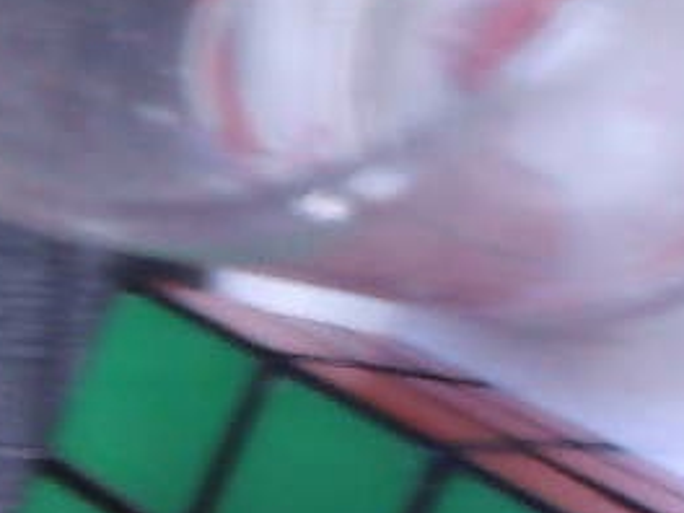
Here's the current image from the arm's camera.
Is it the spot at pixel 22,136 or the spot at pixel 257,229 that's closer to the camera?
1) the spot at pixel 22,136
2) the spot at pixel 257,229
2)
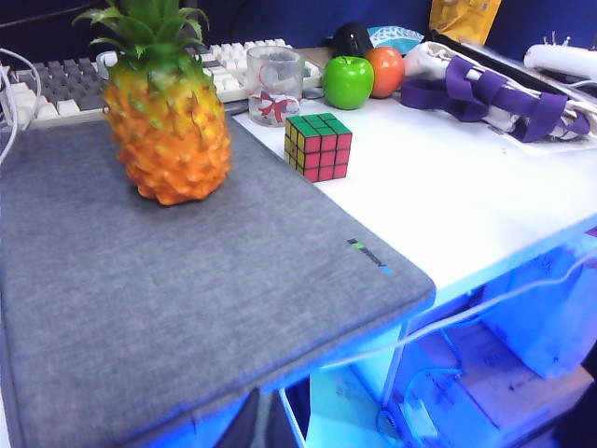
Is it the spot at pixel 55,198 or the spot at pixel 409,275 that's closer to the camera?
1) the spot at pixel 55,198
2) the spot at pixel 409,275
2)
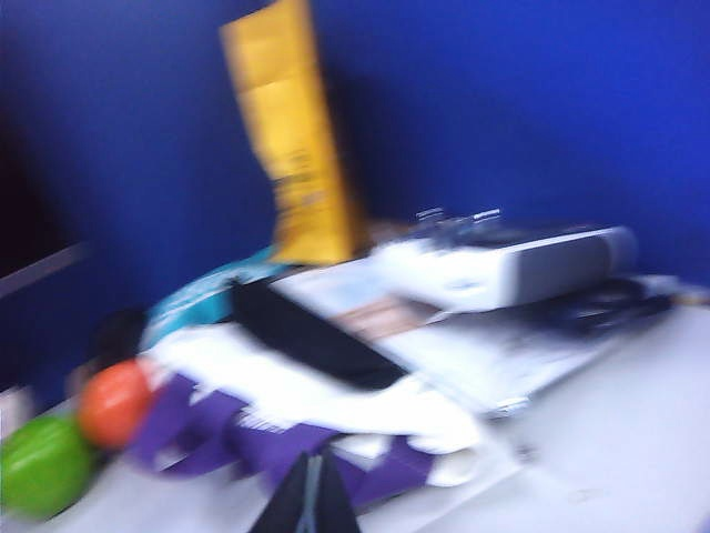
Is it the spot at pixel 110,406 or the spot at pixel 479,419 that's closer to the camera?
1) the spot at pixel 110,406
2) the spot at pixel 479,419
2)
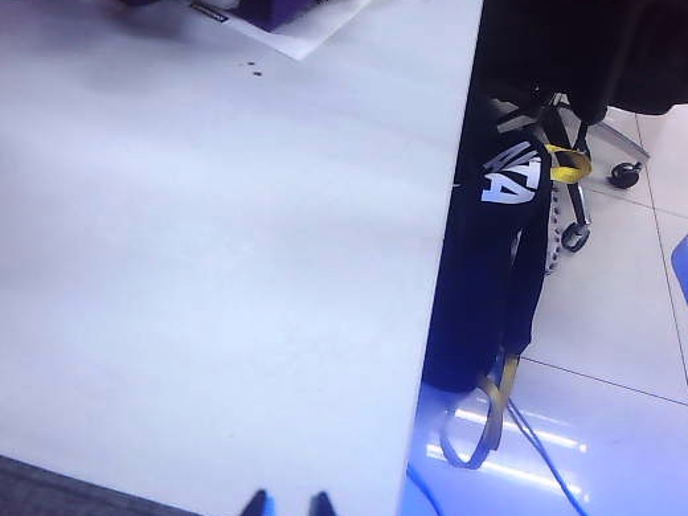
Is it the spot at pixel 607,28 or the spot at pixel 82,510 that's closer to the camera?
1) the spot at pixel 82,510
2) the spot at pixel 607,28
1)
